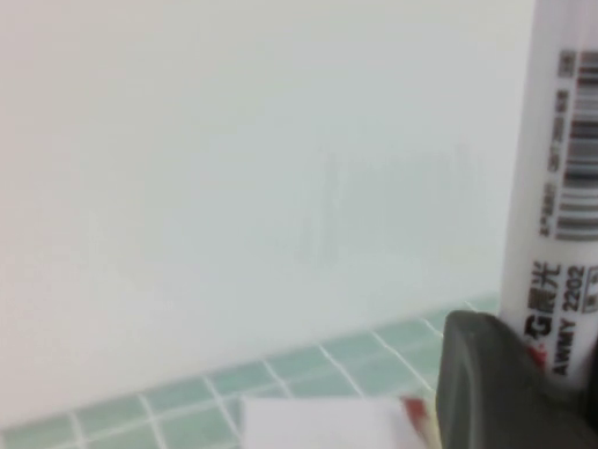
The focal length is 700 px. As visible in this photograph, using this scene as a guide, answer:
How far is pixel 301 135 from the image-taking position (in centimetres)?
48.2

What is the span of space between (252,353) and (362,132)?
0.189 m

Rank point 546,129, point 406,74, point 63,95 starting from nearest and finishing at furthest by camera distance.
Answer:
point 546,129 < point 63,95 < point 406,74

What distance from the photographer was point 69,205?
431mm

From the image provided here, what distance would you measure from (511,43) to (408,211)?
0.146 m

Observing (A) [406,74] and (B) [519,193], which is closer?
(B) [519,193]

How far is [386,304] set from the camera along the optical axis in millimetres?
582

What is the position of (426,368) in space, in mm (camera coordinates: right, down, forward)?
(96, 109, 539)

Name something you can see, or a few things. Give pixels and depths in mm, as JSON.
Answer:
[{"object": "pen", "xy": [576, 174], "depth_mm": 98}]

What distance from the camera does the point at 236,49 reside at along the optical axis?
1.430 ft

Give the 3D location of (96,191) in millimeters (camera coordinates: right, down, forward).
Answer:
(-127, -21, 435)

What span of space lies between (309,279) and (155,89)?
194 millimetres

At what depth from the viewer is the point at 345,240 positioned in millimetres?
537

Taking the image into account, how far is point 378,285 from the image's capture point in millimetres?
570

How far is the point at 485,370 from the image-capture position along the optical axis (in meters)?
0.091

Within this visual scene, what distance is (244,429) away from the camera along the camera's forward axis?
0.472 meters
